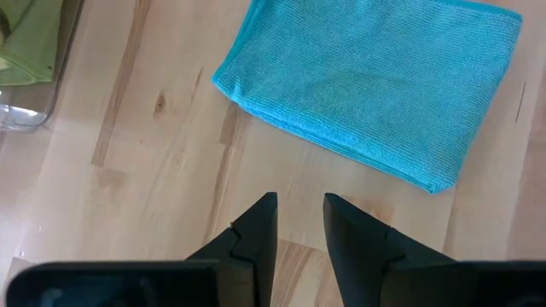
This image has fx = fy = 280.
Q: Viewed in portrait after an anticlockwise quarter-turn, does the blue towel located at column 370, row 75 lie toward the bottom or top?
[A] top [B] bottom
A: [A] top
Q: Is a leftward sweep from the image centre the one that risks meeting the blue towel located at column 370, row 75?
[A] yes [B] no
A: [B] no
